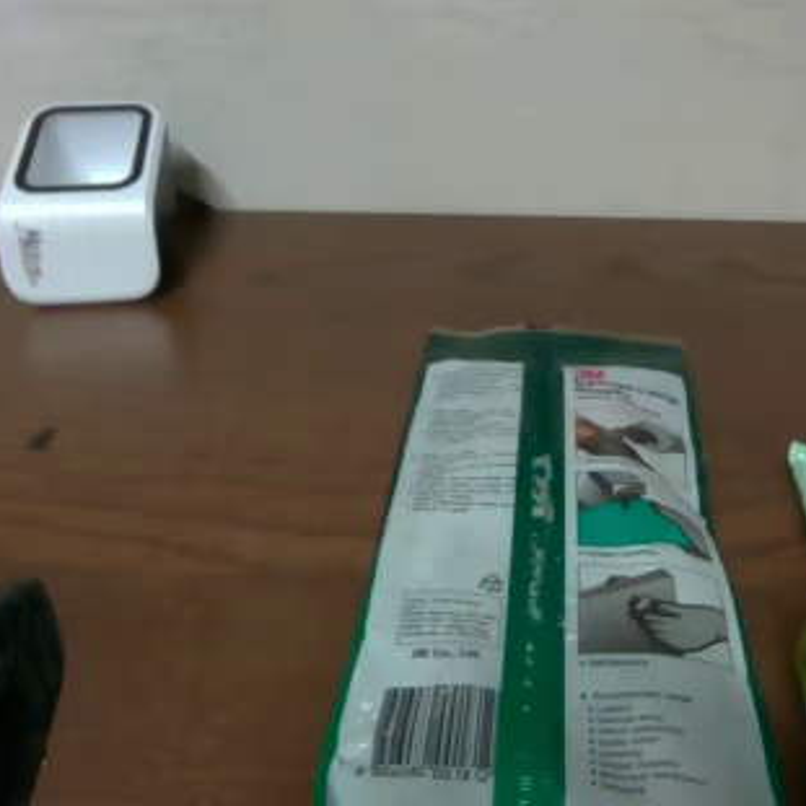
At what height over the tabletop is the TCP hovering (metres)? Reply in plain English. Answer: The drop is 0.168 m.
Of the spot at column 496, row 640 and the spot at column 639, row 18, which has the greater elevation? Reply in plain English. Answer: The spot at column 639, row 18 is higher.
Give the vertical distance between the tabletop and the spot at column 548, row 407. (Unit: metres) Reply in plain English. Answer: It's 0.021 m up.
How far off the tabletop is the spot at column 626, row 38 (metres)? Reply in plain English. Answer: Its height is 0.129 m.
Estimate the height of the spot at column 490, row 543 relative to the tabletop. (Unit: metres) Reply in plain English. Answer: Its height is 0.018 m.
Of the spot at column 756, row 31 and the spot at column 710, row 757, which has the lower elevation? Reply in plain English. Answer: It's the spot at column 710, row 757.
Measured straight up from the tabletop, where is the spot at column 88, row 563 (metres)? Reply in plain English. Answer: It's 0.000 m up.
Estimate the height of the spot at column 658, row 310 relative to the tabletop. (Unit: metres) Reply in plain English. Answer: It's 0.000 m up.
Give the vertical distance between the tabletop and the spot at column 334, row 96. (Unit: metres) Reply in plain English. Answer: Its height is 0.085 m.
